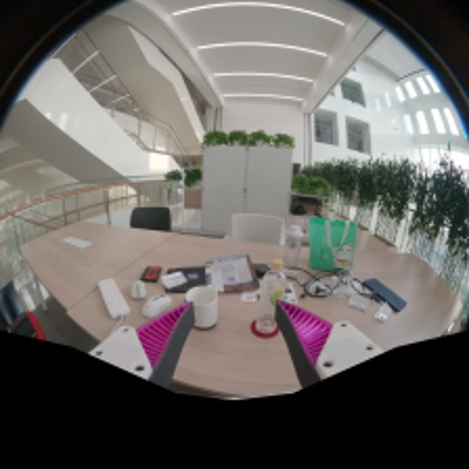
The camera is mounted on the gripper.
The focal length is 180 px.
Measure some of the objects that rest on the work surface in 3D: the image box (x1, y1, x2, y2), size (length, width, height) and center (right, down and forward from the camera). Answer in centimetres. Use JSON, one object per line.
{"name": "white mug", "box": [186, 287, 218, 329], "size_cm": [8.5, 7.8, 10.4], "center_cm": [-9.1, 21.7, 49.1]}

